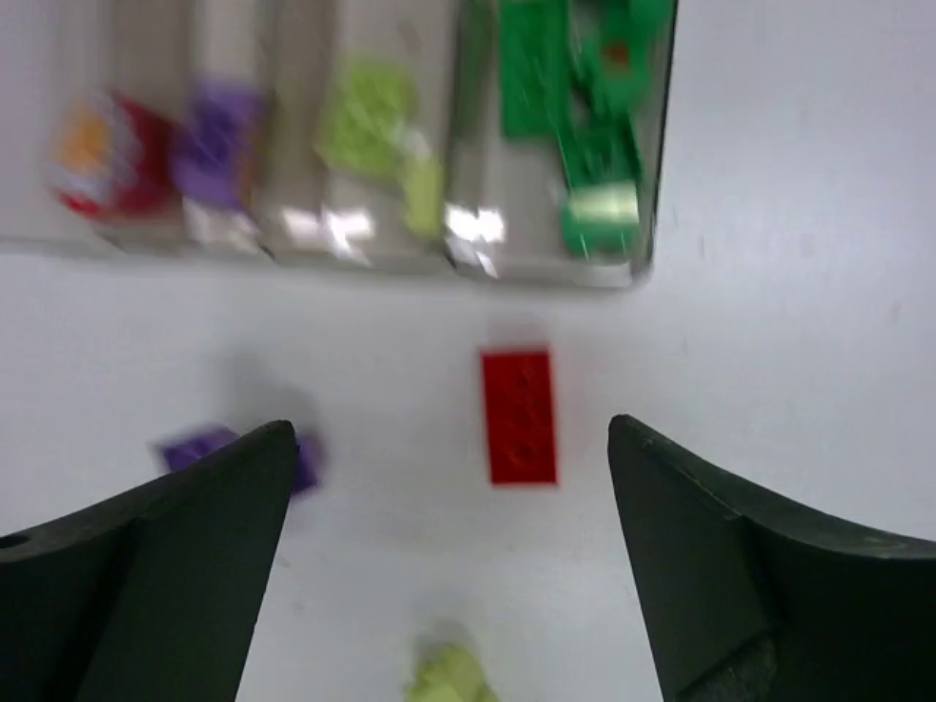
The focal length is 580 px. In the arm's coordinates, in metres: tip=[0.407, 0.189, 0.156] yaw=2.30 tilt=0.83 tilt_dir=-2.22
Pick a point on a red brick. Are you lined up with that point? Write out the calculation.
Red brick: pixel (519, 416)
Going straight down, the gripper lands at: (515, 381)
Offset right in the image ~ 0.002 m
Offset up in the image ~ -0.015 m
Image right, in the arm's axes = (cos(yaw), sin(yaw)) = (cos(2.30), sin(2.30)) = (-0.666, 0.746)
Image up, in the arm's axes = (-sin(yaw), cos(yaw)) = (-0.746, -0.666)
Move = offset right * image right + offset up * image up = 0.002 * (-0.666, 0.746) + (-0.015) * (-0.746, -0.666) = (0.010, 0.011) m
Goal = tip + move = (0.407, 0.189) + (0.010, 0.011) = (0.417, 0.200) m
Length of the move = sqrt(0.010**2 + 0.011**2) = 0.015 m
Lined up (within 0.02 m)? 0.015 < 0.02, so yes
